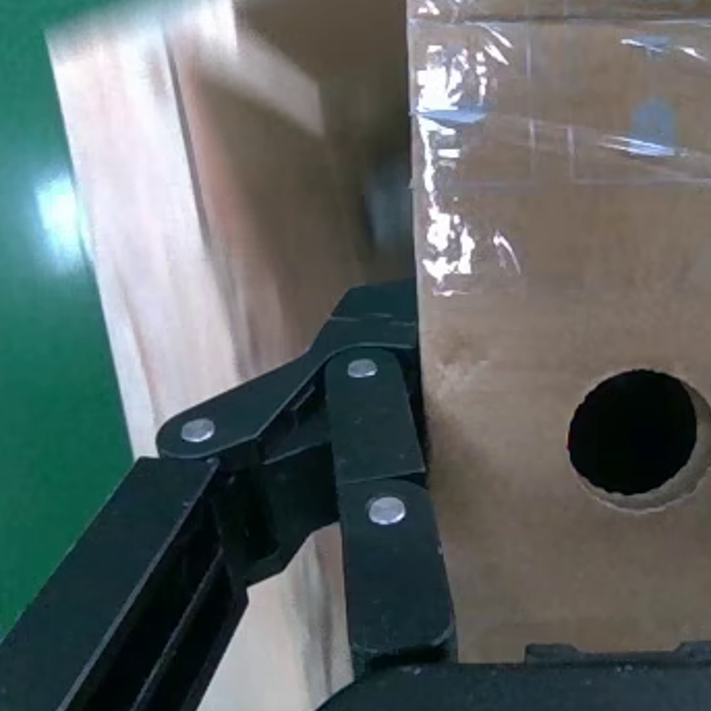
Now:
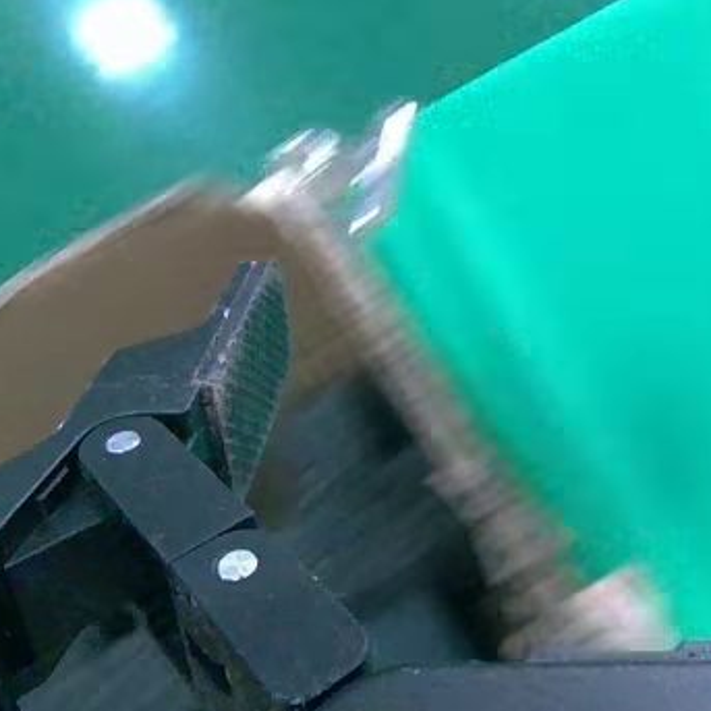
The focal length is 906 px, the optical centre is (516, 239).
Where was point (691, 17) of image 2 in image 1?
out of view
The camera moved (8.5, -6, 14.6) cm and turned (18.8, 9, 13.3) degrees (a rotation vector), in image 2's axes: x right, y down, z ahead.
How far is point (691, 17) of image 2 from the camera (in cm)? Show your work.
Match in image 1: out of view, so can't triangulate
Depth by eye ≈ 48.5 cm
